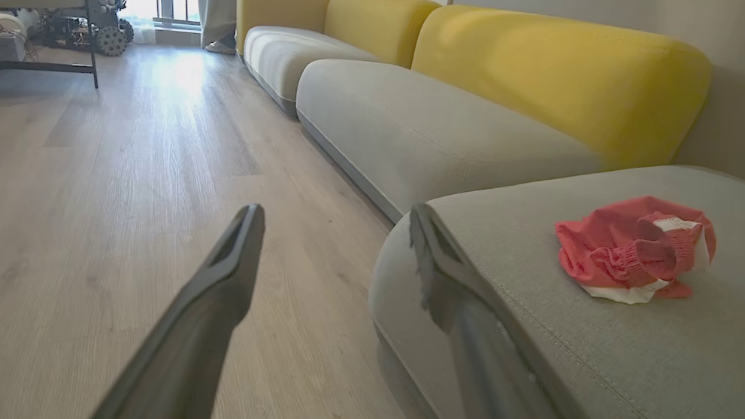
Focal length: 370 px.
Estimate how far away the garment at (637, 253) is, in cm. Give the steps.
Physical size ≈ 12.2 cm
Edge pixels: (630, 199), (645, 302)
Size in the image = √((645 - 630)² + (302 - 199)²) = 104 px
Depth = focal length · physical size / size in the image = 370 · 12.2 / 104 = 43.4 cm
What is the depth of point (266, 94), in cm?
228.4
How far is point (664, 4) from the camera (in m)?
1.148
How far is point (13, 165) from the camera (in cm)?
114.9
